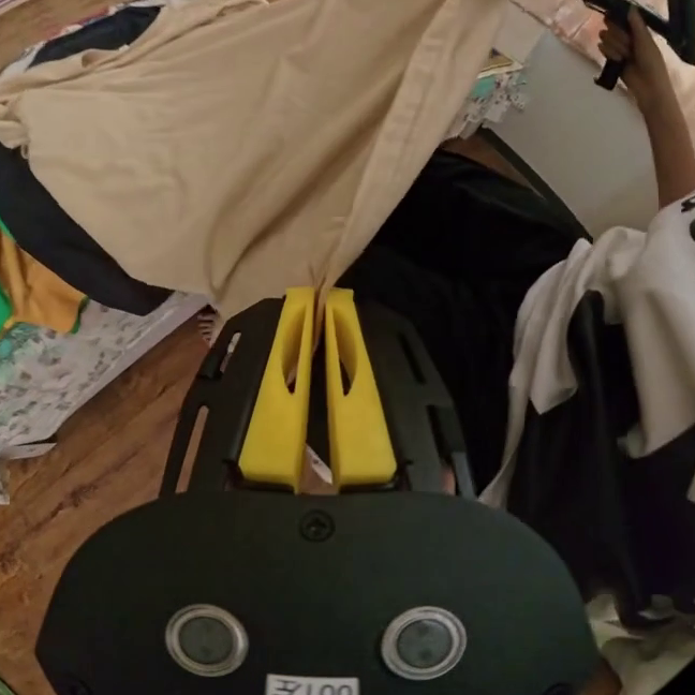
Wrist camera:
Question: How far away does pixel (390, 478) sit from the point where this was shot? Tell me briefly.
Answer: 6.8 centimeters or so.

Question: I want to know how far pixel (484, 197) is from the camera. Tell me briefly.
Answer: Approximately 32.2 centimeters.

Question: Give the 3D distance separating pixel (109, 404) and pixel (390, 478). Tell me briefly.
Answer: Somewhere around 105.1 centimeters.

